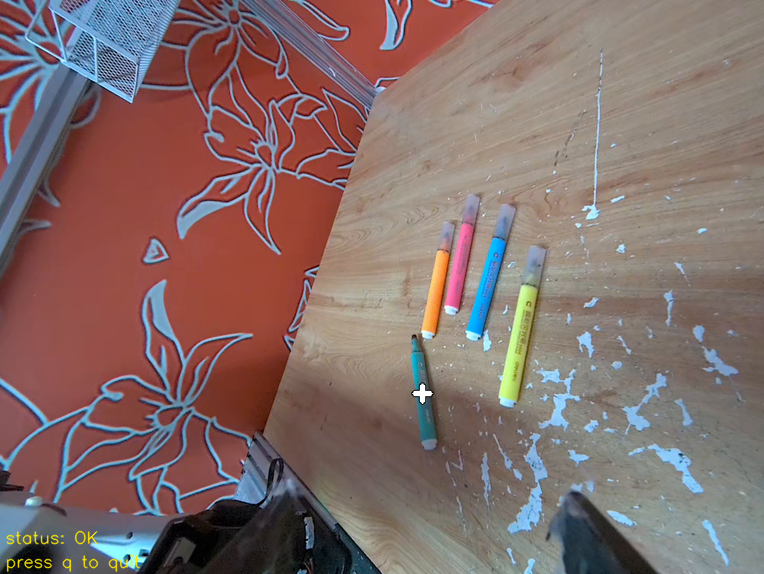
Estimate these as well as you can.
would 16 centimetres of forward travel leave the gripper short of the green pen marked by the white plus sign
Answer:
yes
